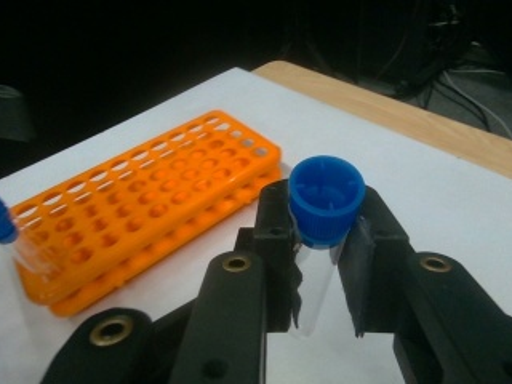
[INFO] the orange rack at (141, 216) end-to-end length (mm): 240
